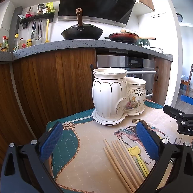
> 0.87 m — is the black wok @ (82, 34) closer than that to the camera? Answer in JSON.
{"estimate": true}
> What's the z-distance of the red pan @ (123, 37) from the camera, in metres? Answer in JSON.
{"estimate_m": 0.699}
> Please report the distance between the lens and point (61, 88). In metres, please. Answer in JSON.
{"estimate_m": 0.454}
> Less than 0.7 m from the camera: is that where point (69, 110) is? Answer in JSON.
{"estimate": true}
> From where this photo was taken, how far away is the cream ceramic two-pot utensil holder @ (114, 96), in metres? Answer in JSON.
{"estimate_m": 0.200}
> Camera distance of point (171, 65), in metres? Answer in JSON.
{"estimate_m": 0.826}
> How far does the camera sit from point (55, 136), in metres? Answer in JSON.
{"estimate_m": 0.086}
